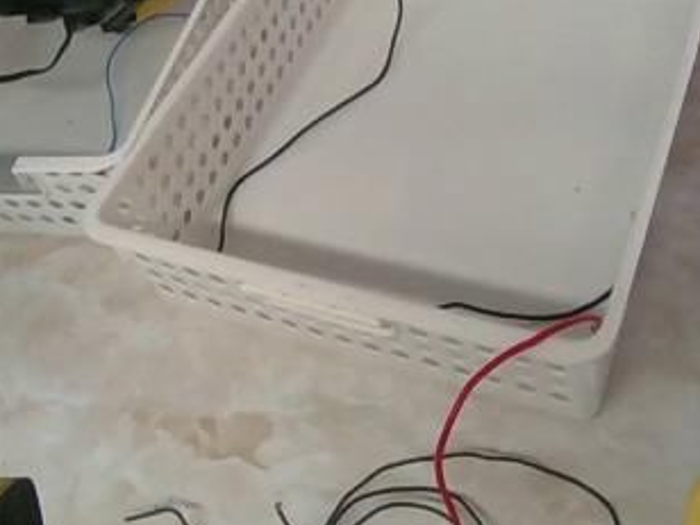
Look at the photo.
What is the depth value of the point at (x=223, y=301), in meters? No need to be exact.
0.45 m, roughly.
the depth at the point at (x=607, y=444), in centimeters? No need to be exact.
Its depth is about 40 cm.
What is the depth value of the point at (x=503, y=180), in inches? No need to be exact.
It's roughly 19 in from the lens.
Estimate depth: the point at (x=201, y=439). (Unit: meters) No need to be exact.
It's 0.44 m away.
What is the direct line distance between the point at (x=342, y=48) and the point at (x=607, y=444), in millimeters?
Around 311 mm, point to point.
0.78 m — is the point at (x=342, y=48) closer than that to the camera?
Yep
